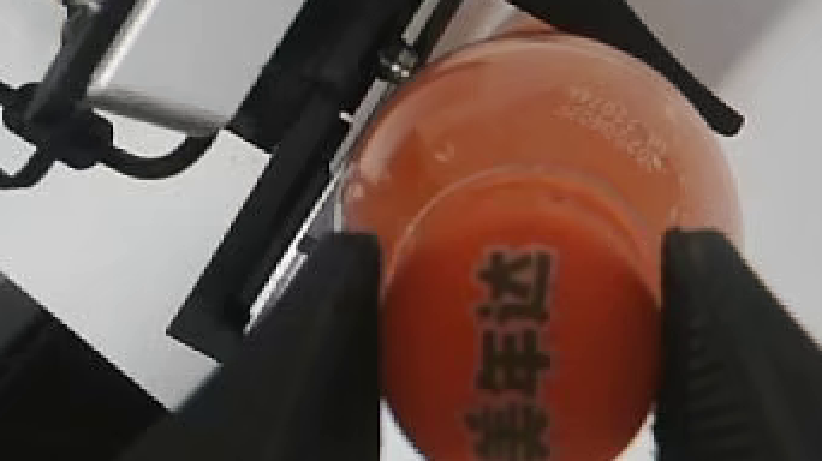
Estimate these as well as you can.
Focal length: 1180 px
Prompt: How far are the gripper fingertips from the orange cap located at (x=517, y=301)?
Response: 12 millimetres

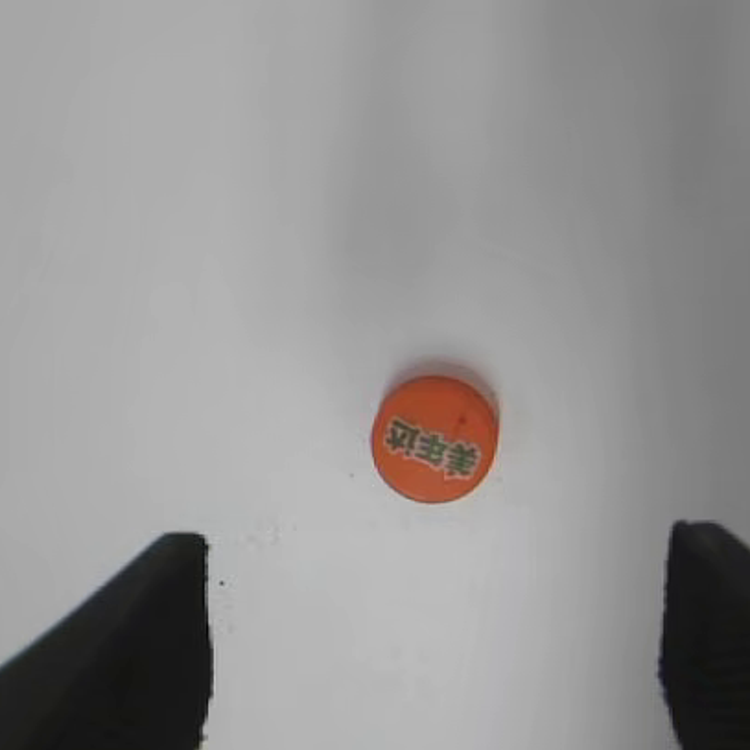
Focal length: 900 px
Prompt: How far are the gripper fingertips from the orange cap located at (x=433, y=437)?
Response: 81 millimetres

